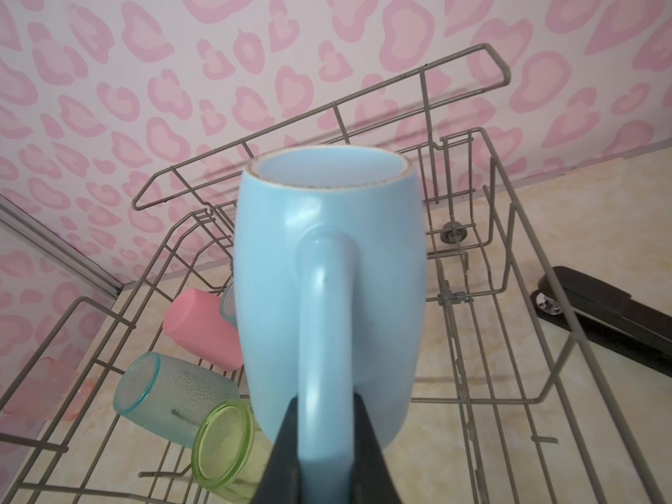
### Estimate the distance from the camera to pixel 7,142.
1) 864 mm
2) 127 mm
3) 241 mm
4) 456 mm
4) 456 mm

### Estimate the distance from the camera to pixel 598,227.
1) 140 mm
2) 231 mm
3) 85 mm
4) 382 mm
4) 382 mm

### Estimate the distance from the camera to pixel 185,74.
1) 206 mm
2) 393 mm
3) 108 mm
2) 393 mm

### Estimate the distance from the camera to pixel 348,290.
1) 72 mm
2) 36 mm
1) 72 mm

### Estimate the distance from the camera to pixel 29,36.
1) 984 mm
2) 1627 mm
3) 595 mm
4) 360 mm
4) 360 mm

